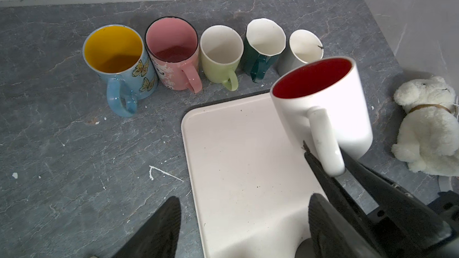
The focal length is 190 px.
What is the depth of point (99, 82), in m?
0.377
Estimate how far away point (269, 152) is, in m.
0.406
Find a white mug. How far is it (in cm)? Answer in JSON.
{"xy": [317, 95], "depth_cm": 13.2}
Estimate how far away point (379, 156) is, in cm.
47.4
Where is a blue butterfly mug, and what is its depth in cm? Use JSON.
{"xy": [115, 55], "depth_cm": 33.3}
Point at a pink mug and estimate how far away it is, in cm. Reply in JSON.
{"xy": [171, 38], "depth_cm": 35.7}
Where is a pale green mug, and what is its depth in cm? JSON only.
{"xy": [221, 41], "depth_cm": 38.3}
